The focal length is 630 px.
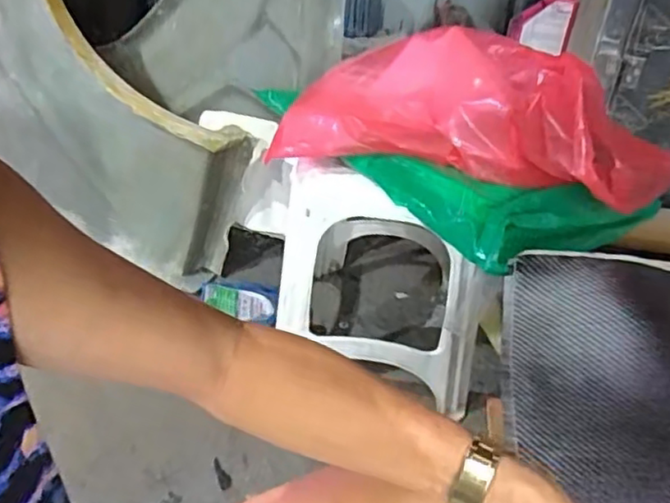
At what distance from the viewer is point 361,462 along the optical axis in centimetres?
42.0

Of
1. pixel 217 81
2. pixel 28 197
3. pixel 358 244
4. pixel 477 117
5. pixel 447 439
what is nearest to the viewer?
pixel 28 197

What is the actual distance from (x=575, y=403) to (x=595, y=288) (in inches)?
6.03

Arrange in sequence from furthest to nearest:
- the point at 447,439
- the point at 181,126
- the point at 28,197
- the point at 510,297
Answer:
the point at 181,126 > the point at 510,297 > the point at 447,439 > the point at 28,197

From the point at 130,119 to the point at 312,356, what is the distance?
0.96 m

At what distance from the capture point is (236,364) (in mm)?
428

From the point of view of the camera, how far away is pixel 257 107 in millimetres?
1287

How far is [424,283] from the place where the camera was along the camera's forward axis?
53.91 inches

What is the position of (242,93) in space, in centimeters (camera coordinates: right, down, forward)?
(-18.9, -32.4, 129.3)

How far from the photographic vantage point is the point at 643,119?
3.941 ft

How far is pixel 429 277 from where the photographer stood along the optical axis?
4.542ft

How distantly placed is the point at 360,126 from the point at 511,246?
0.26 metres

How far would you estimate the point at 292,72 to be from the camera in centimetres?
126.9

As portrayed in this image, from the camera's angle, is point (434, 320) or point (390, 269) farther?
point (390, 269)

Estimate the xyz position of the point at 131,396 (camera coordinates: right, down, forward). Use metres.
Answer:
(-0.339, 0.242, 1.073)

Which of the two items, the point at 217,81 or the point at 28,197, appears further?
the point at 217,81

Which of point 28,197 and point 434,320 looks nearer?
point 28,197

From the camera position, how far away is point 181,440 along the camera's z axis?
41.13 inches

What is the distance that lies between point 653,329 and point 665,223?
17.82 inches

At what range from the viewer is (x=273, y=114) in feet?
4.24

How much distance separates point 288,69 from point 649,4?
66.9cm

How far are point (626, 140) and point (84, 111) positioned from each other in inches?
39.53

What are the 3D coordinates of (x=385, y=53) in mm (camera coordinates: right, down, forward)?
(82, -320, 1018)
